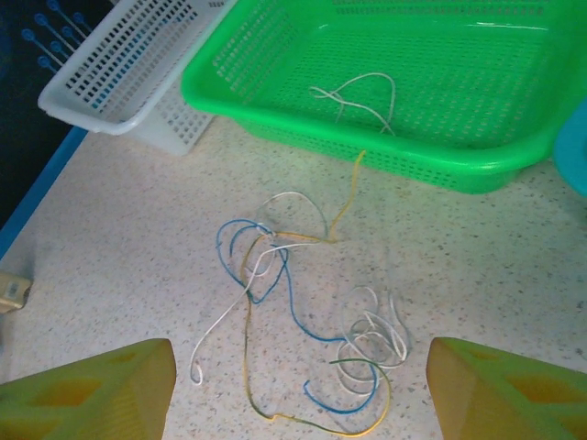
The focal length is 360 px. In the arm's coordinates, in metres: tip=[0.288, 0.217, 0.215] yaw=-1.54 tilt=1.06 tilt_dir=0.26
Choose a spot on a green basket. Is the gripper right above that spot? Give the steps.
Green basket: pixel (413, 160)
Where the gripper would land: (407, 410)
Offset right in the image ≈ 0.040 m
Offset up in the image ≈ 0.141 m
Image right, in the arm's axes = (cos(yaw), sin(yaw)) = (cos(-1.54), sin(-1.54)) = (0.031, -1.000)
Image up, in the arm's axes = (-sin(yaw), cos(yaw)) = (1.000, 0.031)
Move = offset right × image right + offset up × image up = 0.040 × (0.031, -1.000) + 0.141 × (1.000, 0.031) = (0.142, -0.036) m
Target = tip + move = (0.288, 0.217) + (0.142, -0.036) = (0.430, 0.181) m
Length of the move = √(0.142² + (-0.036)²) = 0.146 m
Lined up (within 0.02 m)? 0.146 ≥ 0.02, so no
